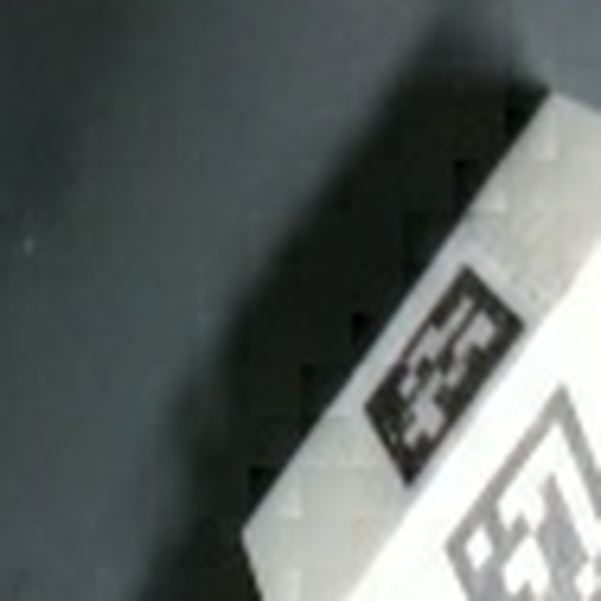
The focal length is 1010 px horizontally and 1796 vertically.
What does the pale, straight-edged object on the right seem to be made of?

Probably white plastic

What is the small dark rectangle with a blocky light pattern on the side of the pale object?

A square-coded fiducial marker

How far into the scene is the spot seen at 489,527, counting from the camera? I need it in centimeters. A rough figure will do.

14 cm

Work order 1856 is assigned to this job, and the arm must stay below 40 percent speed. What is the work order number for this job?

1856

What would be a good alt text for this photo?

A blurry close-up of part of a white object with black-and-white coded markers, resting on a dark surface.

